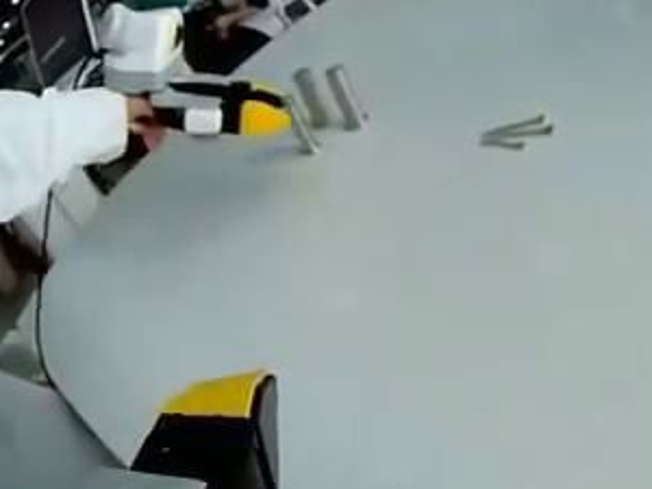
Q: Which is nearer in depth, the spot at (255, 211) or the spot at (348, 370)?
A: spot at (348, 370)
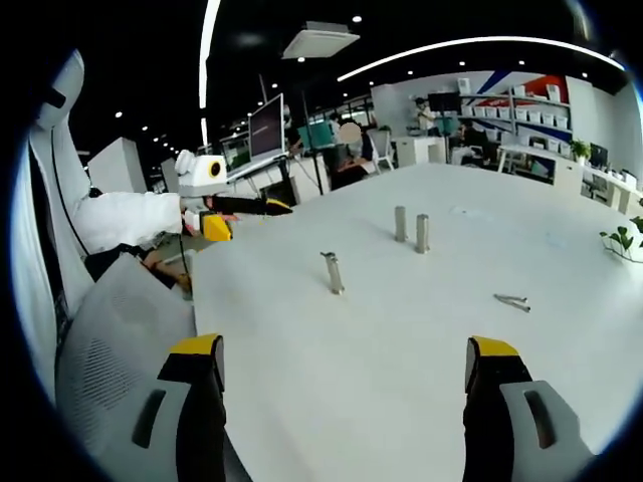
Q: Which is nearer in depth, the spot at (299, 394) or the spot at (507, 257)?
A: spot at (299, 394)
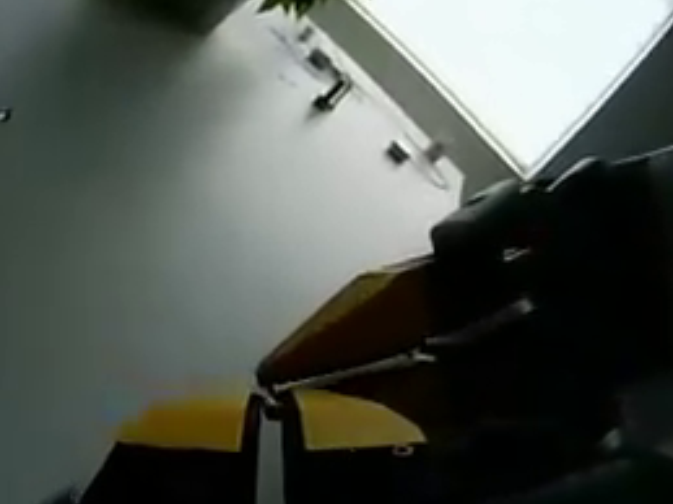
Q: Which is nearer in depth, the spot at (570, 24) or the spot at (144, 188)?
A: spot at (144, 188)
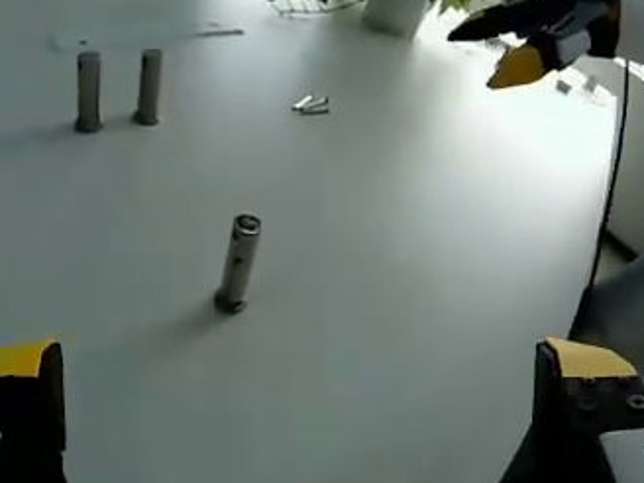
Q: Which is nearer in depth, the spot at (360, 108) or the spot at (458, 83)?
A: spot at (360, 108)
